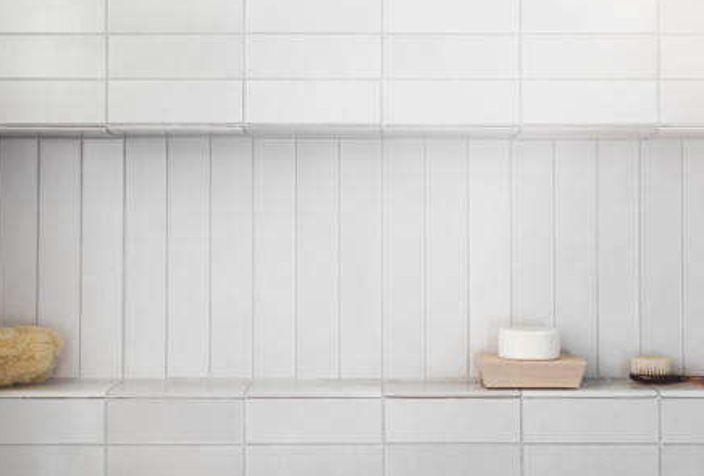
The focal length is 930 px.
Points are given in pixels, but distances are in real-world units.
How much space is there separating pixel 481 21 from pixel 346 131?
41 centimetres

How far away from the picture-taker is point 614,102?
220 cm

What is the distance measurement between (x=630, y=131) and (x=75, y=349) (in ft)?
4.94

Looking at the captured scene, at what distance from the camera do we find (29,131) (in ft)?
7.27

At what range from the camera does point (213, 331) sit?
7.92ft

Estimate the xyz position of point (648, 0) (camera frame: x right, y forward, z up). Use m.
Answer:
(0.70, 2.20, 0.56)

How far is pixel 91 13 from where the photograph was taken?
7.15ft

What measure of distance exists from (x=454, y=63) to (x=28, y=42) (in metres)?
1.01

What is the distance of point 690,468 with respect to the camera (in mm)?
2208

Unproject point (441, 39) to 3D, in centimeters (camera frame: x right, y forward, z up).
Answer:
(21, 220, 47)

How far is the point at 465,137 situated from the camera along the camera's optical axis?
7.87 ft

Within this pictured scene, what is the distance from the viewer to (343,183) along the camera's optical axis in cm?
243

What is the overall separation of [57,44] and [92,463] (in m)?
0.99

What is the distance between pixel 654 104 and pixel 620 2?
0.84ft

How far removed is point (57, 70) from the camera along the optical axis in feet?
7.14

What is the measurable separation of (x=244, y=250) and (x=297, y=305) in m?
0.20

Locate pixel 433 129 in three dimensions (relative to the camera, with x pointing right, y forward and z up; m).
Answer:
(0.19, 2.21, 0.26)

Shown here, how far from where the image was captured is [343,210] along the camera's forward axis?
2.43 meters
